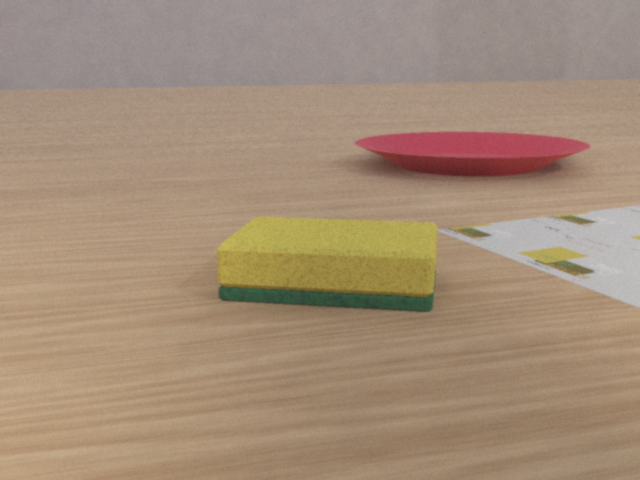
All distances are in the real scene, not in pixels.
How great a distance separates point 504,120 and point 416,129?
8.68 inches

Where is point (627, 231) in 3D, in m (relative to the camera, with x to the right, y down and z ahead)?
(0.177, -0.005, 0.400)

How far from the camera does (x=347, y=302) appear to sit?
10.96 inches

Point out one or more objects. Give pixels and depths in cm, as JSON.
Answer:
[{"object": "sponge", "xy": [330, 263], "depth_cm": 27.6}]

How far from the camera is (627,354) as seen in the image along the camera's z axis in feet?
0.766

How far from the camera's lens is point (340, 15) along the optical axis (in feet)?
10.083

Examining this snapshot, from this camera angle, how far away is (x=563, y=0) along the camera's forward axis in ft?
10.925

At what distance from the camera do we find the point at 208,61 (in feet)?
9.762

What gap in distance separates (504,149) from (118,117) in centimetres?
82.2

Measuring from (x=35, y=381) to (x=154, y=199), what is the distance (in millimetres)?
301

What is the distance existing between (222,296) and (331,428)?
0.369 feet

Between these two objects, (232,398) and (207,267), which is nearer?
(232,398)

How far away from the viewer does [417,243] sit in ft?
0.929

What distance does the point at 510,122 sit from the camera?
43.95 inches

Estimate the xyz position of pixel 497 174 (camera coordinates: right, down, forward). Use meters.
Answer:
(0.152, -0.056, 0.593)

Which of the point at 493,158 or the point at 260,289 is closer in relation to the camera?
the point at 260,289

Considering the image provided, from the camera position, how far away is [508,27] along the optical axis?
3.290 metres

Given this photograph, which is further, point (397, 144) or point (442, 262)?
point (397, 144)
